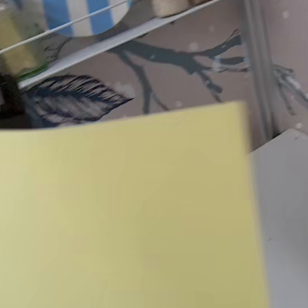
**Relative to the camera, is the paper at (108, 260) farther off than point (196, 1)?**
no

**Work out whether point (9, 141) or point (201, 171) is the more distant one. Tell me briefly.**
Ranking point (9, 141) and point (201, 171) by depth, the farther comes out as point (9, 141).

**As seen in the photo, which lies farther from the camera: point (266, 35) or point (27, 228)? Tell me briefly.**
Depth comparison of point (266, 35) and point (27, 228): the farther is point (266, 35).

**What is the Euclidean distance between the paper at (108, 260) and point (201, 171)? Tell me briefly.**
distance from the paper at (108, 260) to point (201, 171) is roughly 4 cm

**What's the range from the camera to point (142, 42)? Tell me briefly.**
The distance from the camera to point (142, 42) is 75 cm.

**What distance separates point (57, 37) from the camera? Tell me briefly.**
The camera sees point (57, 37) at a depth of 62 cm.

